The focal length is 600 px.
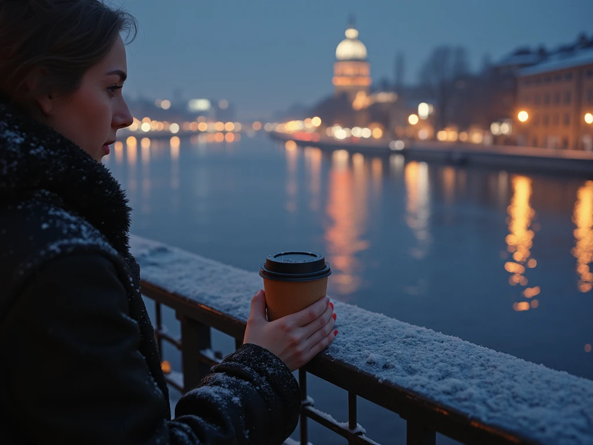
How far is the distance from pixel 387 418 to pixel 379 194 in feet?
65.2

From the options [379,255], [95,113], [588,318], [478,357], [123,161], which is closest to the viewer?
[95,113]

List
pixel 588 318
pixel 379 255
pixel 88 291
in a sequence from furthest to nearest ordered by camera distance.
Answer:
pixel 379 255
pixel 588 318
pixel 88 291

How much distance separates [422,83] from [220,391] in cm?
5288

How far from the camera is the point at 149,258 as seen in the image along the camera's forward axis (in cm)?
250

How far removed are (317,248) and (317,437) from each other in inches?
383

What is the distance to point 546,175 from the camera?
2636 cm

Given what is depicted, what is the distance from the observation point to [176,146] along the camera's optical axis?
72.6m

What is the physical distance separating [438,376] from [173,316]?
6.79 m

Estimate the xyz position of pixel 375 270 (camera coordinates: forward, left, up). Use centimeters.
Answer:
(1219, -160, -98)

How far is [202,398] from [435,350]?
0.56 metres

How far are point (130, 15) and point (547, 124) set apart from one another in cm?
3829

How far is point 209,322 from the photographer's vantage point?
1783 mm

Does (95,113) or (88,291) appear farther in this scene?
(95,113)

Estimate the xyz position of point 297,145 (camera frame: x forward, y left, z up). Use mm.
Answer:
(79438, -191, 10141)

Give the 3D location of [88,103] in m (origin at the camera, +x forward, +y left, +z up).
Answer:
(1.04, 0.36, 0.21)

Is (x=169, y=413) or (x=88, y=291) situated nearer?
(x=88, y=291)

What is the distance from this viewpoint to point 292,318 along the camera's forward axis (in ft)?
4.00

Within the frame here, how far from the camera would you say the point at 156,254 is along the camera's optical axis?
102 inches

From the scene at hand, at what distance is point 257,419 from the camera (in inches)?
41.8

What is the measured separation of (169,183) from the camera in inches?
1139

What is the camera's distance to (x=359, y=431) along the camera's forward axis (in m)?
1.39

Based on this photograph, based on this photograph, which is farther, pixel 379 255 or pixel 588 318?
pixel 379 255
